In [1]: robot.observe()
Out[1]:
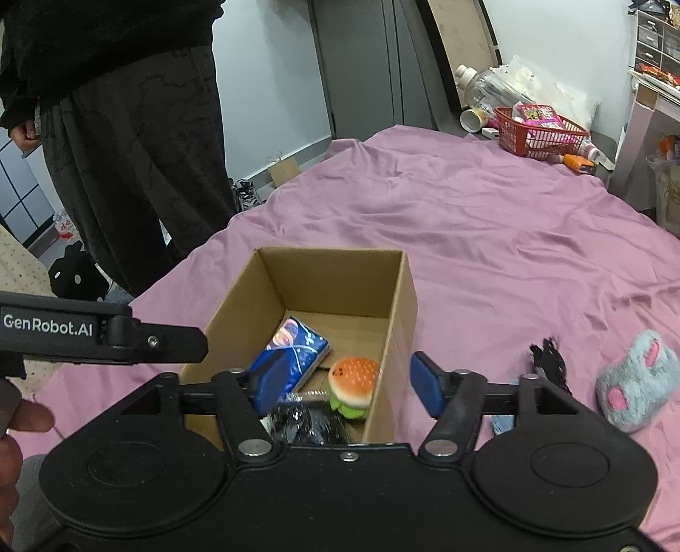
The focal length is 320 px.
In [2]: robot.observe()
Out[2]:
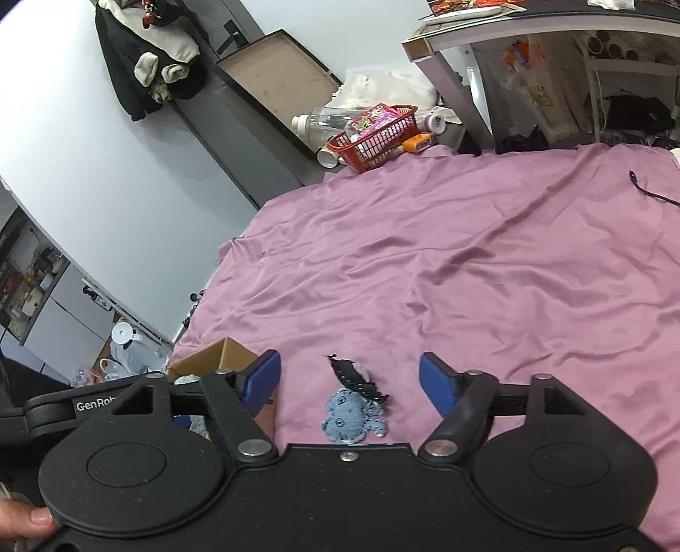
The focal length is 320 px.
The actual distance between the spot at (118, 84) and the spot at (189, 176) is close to 66.0 centimeters.
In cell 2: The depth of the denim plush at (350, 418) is 29.8 centimeters.
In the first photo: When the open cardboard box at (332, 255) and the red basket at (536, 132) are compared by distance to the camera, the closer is the open cardboard box.
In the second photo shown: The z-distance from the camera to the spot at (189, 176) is 148.2 centimeters.
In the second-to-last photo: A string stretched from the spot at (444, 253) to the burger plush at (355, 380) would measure 21.7 centimeters.
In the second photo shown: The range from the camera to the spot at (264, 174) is 155.9 centimeters.
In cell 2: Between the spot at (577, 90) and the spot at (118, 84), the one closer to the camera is the spot at (577, 90).
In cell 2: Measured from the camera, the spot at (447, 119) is 66.8 centimeters away.
